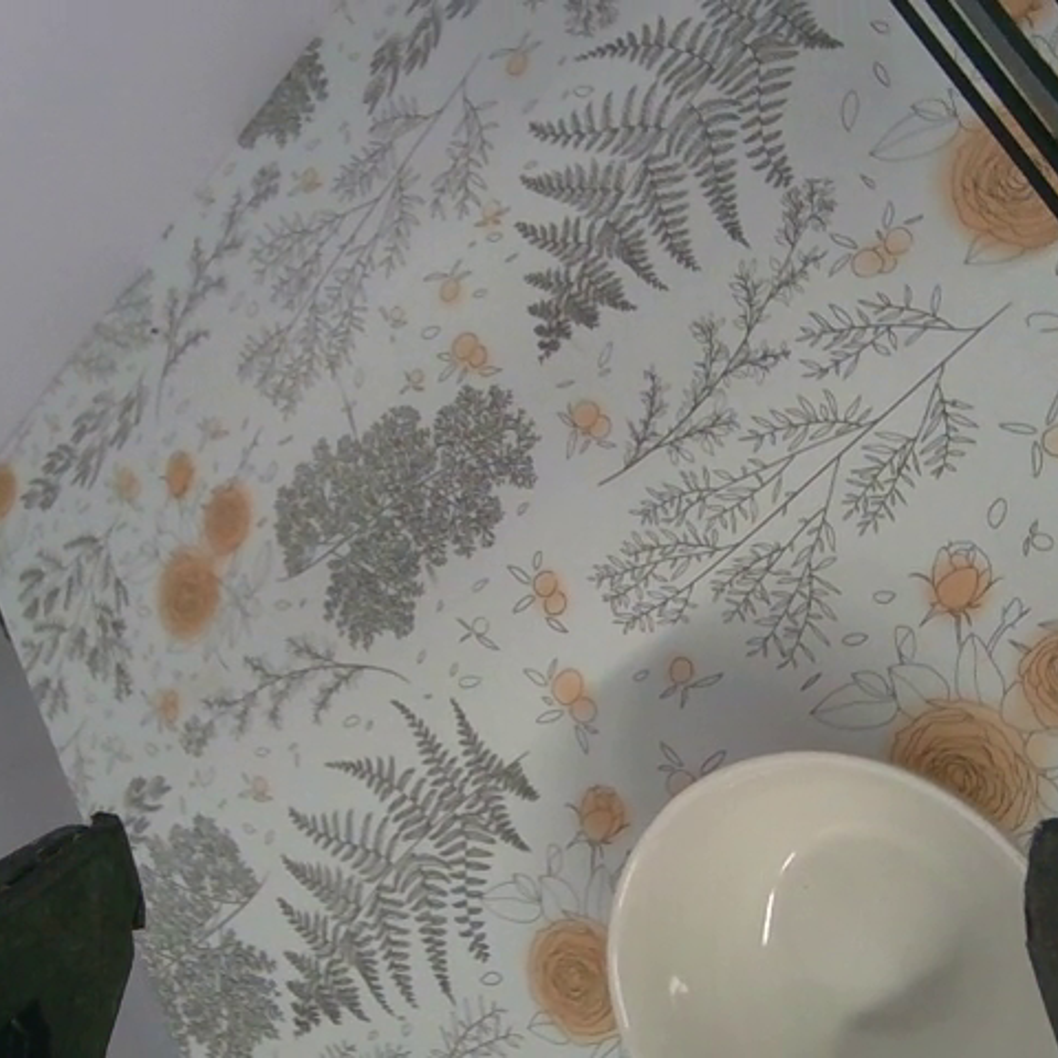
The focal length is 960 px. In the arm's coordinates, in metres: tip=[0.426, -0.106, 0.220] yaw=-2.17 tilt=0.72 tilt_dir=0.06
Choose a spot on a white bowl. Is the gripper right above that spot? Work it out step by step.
White bowl: at (816, 913)
Spot straight below the gripper: (919, 709)
Error right in the picture: about -0.030 m
Error up in the picture: about -0.059 m
Picture right, in the arm's axes = (cos(yaw), sin(yaw)) = (cos(-2.17), sin(-2.17)) = (-0.564, -0.826)
Picture up, in the arm's axes = (-sin(yaw), cos(yaw)) = (0.826, -0.564)
Move = error right * picture right + error up * picture up = -0.030 * (-0.564, -0.826) + (-0.059) * (0.826, -0.564) = (-0.032, 0.058) m
Goal = tip + move = (0.426, -0.106) + (-0.032, 0.058) = (0.394, -0.048) m
Length of the move = sqrt((-0.032)^2 + 0.058^2) = 0.066 m
Lined up (within 0.02 m)? 0.066 >= 0.02, so no
